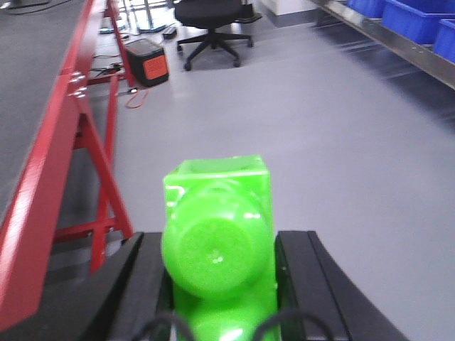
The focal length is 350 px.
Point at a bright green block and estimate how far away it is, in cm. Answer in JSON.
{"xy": [217, 227], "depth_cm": 8.6}
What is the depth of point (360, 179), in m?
1.653
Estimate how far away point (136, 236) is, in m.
0.112
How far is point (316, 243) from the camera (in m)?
0.103
